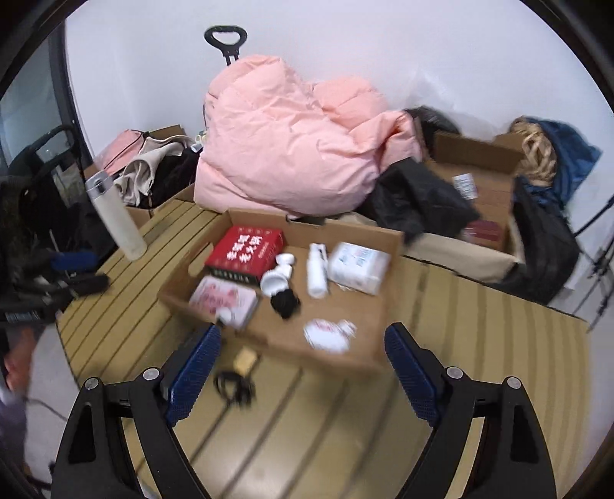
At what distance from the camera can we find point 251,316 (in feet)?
1.10

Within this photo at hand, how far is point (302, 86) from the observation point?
483 millimetres

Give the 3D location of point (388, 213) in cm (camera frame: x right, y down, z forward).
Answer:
(15.8, -8.5, 40.8)

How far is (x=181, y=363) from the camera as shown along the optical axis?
7.5cm

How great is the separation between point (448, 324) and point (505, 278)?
20.3cm

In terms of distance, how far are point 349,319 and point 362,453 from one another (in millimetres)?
181

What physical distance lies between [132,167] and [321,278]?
0.73 metres

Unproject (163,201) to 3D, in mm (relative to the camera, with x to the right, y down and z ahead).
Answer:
(-445, -186, 643)

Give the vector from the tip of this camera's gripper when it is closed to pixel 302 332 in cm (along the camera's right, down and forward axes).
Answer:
(-0.1, 6.1, 18.1)

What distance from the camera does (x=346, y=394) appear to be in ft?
0.81

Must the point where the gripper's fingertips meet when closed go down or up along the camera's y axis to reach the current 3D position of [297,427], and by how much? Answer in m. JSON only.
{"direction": "down", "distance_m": 0.157}

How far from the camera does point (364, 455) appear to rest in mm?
189

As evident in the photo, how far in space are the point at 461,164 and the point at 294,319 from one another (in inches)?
18.03

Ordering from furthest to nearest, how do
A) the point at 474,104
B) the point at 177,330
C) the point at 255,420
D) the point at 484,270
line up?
the point at 474,104, the point at 484,270, the point at 177,330, the point at 255,420

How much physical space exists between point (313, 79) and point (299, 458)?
3.192 ft

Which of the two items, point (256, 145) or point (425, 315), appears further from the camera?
point (256, 145)

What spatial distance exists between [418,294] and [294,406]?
24.1 centimetres

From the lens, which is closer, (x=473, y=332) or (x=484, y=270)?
(x=473, y=332)

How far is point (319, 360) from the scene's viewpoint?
0.734 feet

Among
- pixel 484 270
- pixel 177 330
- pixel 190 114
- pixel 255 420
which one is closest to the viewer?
pixel 255 420

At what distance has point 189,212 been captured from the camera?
0.57 metres

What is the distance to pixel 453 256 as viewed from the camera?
1.215 feet

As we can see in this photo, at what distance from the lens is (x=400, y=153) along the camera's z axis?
0.39m

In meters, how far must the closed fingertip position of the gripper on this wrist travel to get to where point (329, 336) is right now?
0.19

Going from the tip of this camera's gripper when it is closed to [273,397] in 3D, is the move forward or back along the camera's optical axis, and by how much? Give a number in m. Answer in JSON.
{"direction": "forward", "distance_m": 0.123}

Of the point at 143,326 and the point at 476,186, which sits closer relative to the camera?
the point at 143,326

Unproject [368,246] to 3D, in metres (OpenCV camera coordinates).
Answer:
(0.102, -0.021, 0.357)
